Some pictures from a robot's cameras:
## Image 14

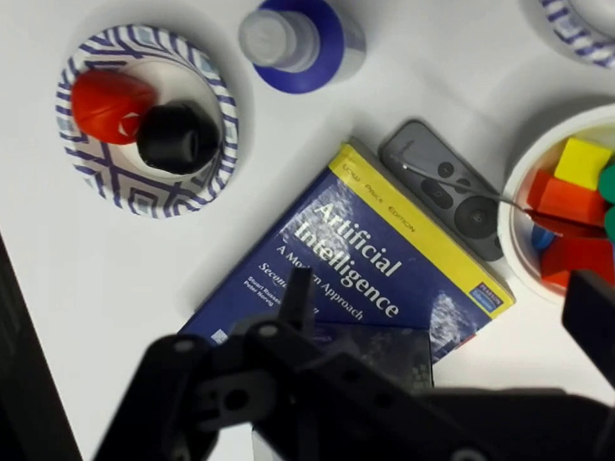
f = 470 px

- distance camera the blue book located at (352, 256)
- It's about 0.379 m away.
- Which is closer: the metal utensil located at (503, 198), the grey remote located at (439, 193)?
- The metal utensil is closest.
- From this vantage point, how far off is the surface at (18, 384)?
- About 1.620 m from the camera.
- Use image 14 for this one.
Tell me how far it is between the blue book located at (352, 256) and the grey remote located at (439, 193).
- Straight line: 0.090 m.
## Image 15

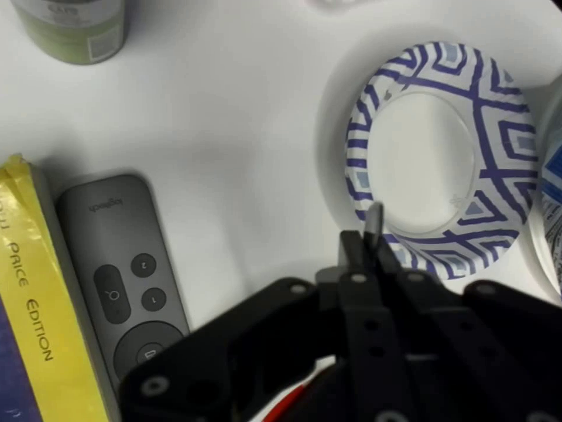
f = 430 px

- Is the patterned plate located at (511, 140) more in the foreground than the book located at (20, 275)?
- no
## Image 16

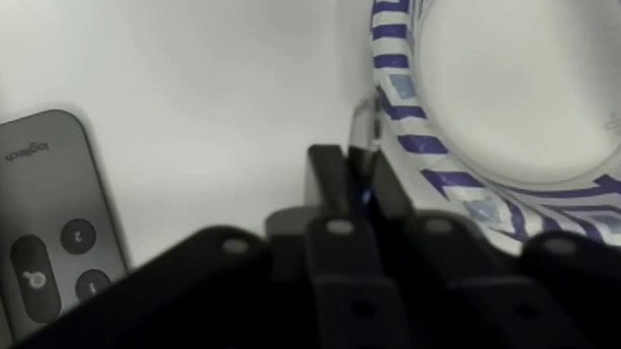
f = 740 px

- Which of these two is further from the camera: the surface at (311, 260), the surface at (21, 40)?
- My answer is the surface at (21, 40).
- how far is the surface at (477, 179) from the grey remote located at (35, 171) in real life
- Somewhere around 0.162 m.
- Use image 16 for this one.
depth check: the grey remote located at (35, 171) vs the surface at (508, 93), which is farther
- The surface at (508, 93) is the more distant one.
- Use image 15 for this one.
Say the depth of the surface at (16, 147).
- The surface at (16, 147) sits about 0.217 m away.
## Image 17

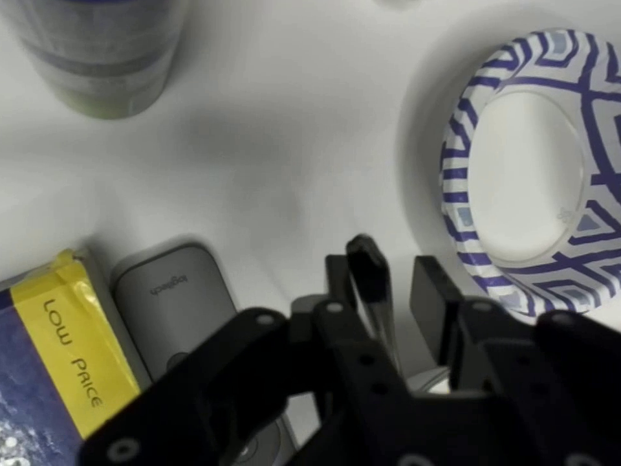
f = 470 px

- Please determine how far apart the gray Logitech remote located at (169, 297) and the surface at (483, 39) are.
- Around 0.217 m.
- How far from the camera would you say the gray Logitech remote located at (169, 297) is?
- That's 0.210 m.
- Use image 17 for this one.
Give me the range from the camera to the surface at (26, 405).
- Around 0.159 m.
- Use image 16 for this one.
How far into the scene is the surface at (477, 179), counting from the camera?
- The surface at (477, 179) sits about 0.275 m away.
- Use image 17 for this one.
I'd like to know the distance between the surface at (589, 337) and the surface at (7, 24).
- About 0.155 m.
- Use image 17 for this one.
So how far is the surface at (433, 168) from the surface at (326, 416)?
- It comes to 0.183 m.
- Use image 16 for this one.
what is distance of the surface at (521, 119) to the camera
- About 0.316 m from the camera.
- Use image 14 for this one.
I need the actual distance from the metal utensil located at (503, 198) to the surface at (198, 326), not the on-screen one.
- About 0.282 m.
